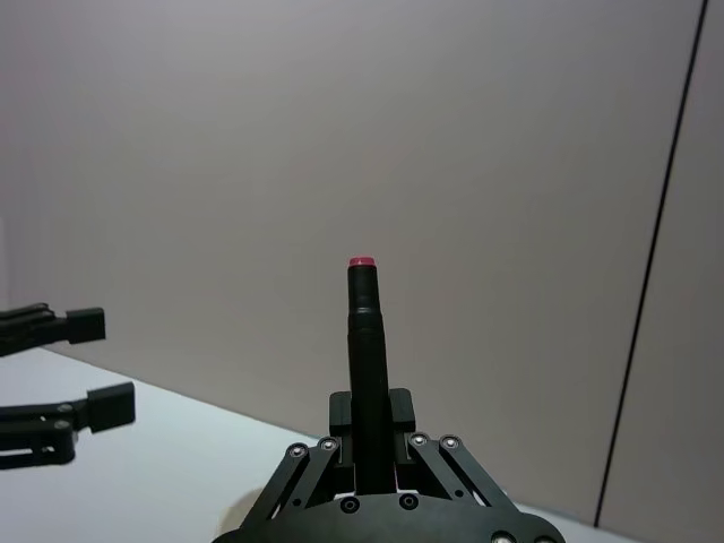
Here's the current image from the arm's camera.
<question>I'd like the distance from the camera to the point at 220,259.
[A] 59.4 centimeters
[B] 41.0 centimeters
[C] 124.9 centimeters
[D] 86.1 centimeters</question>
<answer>[A] 59.4 centimeters</answer>
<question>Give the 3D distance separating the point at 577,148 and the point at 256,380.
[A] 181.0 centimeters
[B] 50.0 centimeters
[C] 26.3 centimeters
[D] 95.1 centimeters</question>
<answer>[B] 50.0 centimeters</answer>
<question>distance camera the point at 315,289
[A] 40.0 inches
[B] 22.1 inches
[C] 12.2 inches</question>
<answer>[B] 22.1 inches</answer>
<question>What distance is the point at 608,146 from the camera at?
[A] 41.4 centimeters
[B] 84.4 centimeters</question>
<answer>[A] 41.4 centimeters</answer>
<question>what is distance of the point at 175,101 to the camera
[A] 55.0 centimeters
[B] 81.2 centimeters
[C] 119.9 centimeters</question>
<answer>[A] 55.0 centimeters</answer>
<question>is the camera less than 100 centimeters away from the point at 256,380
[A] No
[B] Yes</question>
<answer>[B] Yes</answer>
